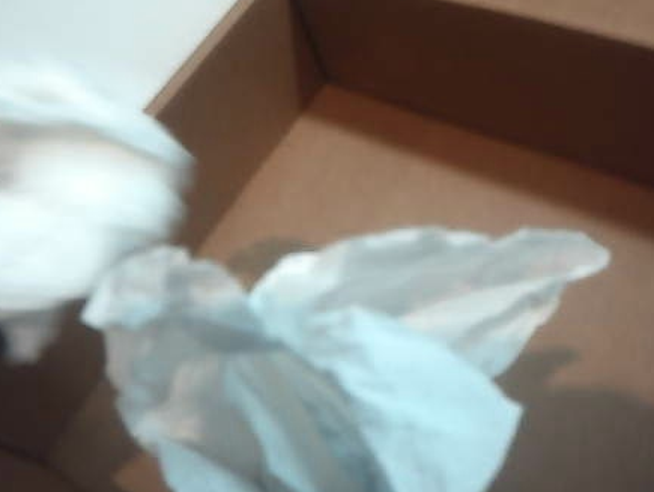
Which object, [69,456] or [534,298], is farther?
[69,456]

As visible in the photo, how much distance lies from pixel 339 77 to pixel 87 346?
14.2 centimetres

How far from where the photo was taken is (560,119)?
0.733ft

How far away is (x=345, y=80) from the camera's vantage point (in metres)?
0.28

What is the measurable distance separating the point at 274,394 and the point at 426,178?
0.535 feet

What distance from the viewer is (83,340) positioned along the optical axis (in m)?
0.24

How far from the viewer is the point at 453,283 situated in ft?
0.36

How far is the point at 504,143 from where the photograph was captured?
0.819 ft

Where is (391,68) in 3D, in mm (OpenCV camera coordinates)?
(24, -67, 256)

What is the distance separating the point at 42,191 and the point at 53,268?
1.3 centimetres

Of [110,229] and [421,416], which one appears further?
[110,229]

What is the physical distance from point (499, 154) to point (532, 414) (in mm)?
96

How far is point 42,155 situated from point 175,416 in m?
0.05

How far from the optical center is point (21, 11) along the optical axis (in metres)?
0.39

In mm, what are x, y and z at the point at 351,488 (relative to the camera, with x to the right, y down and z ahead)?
(3, 34, 98)

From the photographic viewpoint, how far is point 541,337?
0.691ft

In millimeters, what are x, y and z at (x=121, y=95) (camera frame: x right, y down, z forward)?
(-97, -71, 328)

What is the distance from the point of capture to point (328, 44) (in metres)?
0.27

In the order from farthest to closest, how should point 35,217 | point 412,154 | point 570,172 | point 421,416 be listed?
point 412,154 → point 570,172 → point 35,217 → point 421,416

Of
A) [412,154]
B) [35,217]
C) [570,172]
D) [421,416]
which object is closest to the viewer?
[421,416]

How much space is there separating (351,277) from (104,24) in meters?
0.30

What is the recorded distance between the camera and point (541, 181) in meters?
0.24
